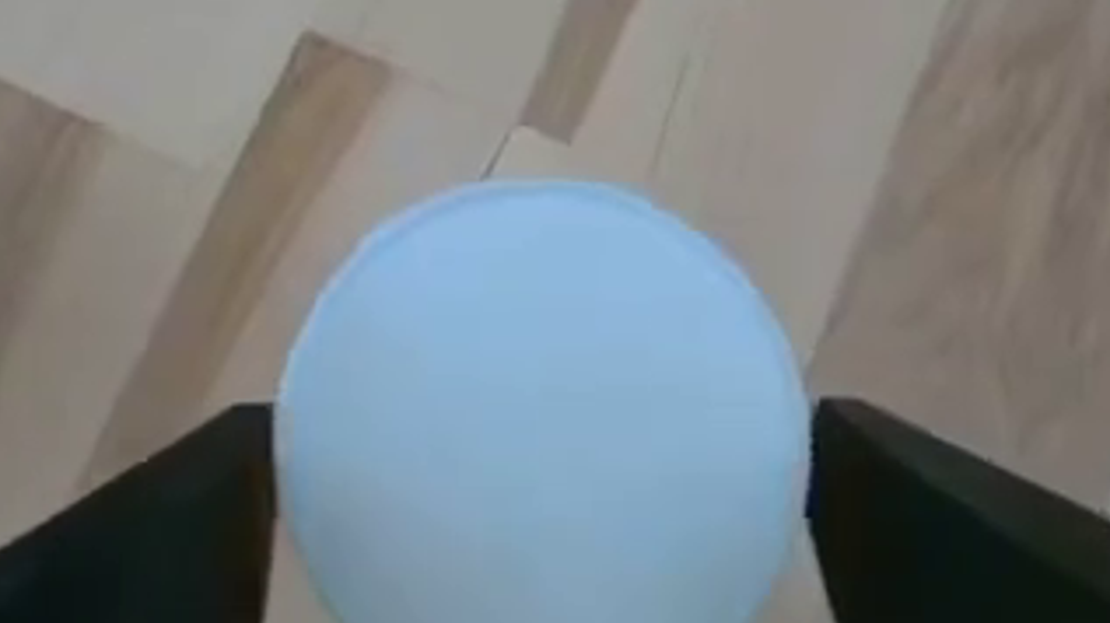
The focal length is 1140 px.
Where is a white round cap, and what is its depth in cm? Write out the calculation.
Location: (540, 428)
Edges: (278, 448), (807, 448)
Size in pixels = 807 - 278 = 529 px
Physical size ≈ 4.4 cm
Distance = focal length · physical size / size in pixels = 1140 · 4.4 / 529 = 9.5 cm
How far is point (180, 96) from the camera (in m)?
0.17
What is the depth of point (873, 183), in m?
0.17
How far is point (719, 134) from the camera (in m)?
0.17
